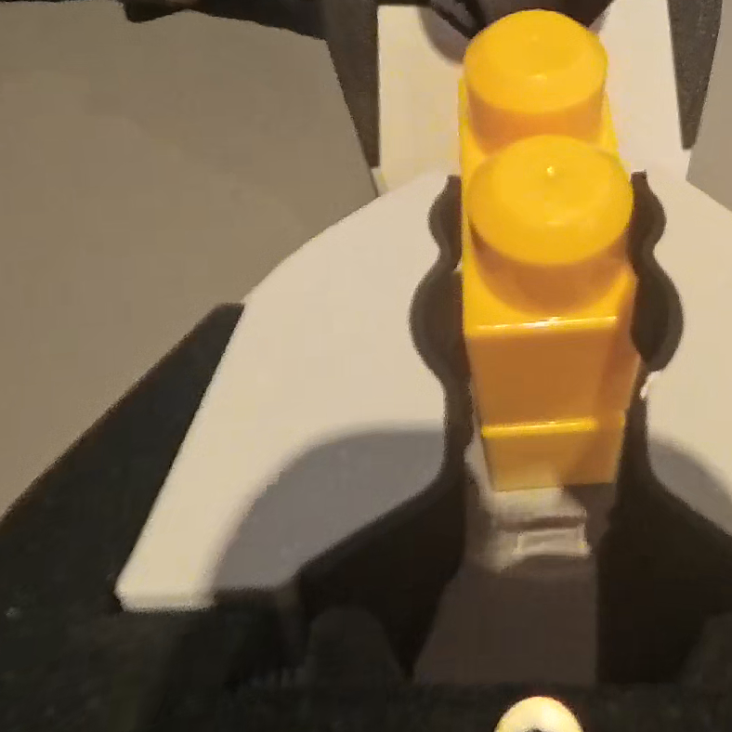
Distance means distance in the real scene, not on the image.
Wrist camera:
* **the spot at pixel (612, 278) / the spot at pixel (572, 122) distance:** 1.2 in
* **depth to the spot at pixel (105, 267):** 10.1 in
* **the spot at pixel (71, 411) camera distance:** 9.3 in
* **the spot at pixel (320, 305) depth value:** 3.8 in
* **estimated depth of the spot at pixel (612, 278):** 4.6 in
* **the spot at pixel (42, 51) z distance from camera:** 12.4 in
